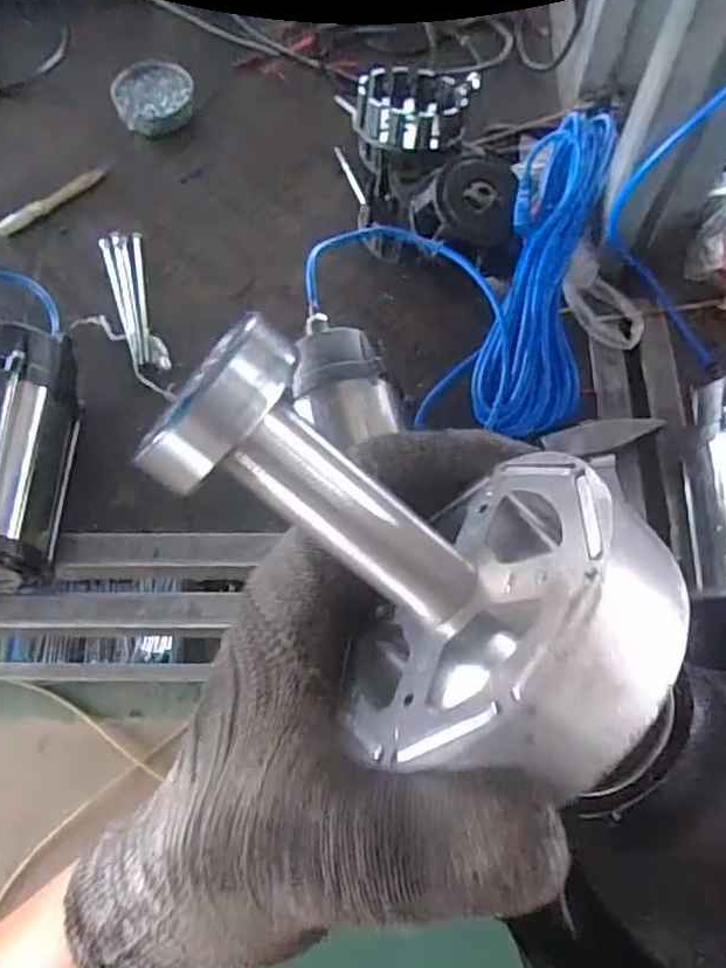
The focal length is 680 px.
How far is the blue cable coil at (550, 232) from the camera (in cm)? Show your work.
Endpoints: (570, 111), (523, 439)
Real span ≈ 36.0 cm
Apparent span = sqrt((570 - 523)^2 + (439 - 111)^2) = 331 px
Depth = focal length * real span / apparent span = 680 * 36.0 / 331 = 74.0 cm
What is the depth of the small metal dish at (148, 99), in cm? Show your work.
Endpoints: (111, 99), (196, 100)
Real span ≈ 11.7 cm
Apparent span = sqrt((196 - 111)^2 + (100 - 99)^2) = 85 px
Depth = focal length * real span / apparent span = 680 * 11.7 / 85 = 93.6 cm
